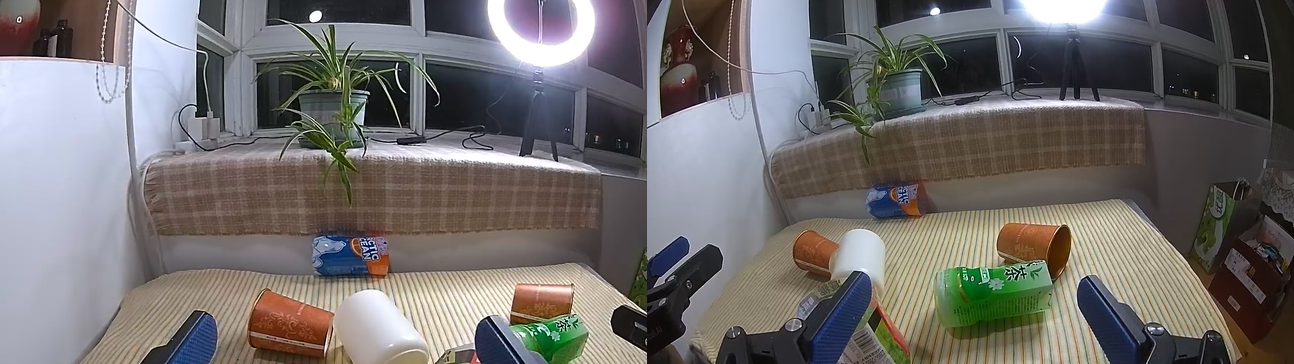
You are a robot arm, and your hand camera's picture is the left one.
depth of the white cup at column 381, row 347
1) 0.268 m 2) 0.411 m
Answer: 1)
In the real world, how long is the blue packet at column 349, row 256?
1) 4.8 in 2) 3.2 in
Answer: 1)
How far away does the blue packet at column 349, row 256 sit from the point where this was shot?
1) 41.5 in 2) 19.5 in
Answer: 2)
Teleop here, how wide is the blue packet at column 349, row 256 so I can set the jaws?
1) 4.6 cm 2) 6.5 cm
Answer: 2)
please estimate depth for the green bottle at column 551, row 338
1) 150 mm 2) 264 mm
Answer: 2)
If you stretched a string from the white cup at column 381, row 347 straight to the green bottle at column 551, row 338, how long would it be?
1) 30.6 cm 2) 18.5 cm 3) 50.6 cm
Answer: 2)
